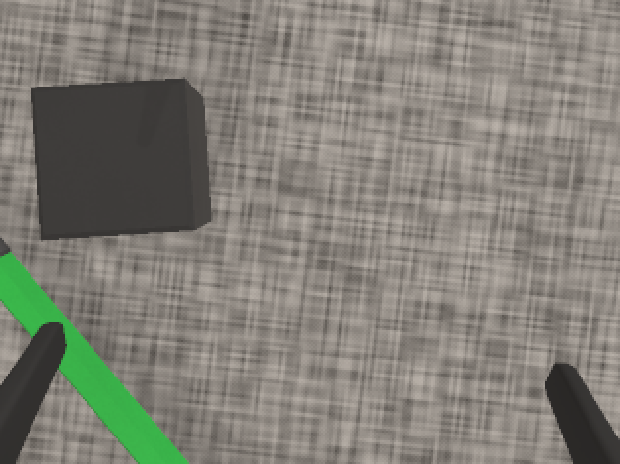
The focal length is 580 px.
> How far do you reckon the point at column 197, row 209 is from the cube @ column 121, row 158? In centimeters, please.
2.1
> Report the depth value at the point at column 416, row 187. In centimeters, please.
16.1
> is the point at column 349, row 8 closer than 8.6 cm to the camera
No.
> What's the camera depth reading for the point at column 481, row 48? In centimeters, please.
15.8
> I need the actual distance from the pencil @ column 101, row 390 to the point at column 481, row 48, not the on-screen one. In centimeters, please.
13.7
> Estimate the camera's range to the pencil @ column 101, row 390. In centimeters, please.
15.1
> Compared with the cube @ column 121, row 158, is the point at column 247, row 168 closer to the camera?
No.
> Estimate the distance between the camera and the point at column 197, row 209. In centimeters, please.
13.3
